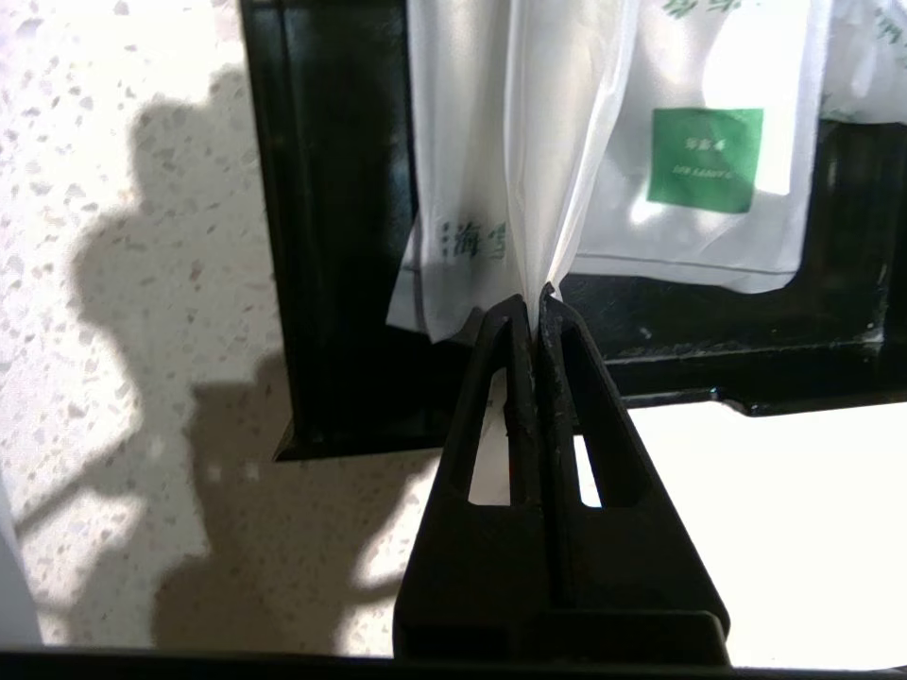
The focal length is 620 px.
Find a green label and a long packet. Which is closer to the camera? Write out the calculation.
Green label: pixel (705, 159), depth ~ 17.1 cm
Long packet: pixel (525, 141), depth ~ 14.4 cm
Compare the depths: 14.4 < 17.1
Closer to the camera: long packet
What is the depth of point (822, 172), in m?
0.200
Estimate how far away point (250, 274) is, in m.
0.195
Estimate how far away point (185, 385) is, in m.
0.200
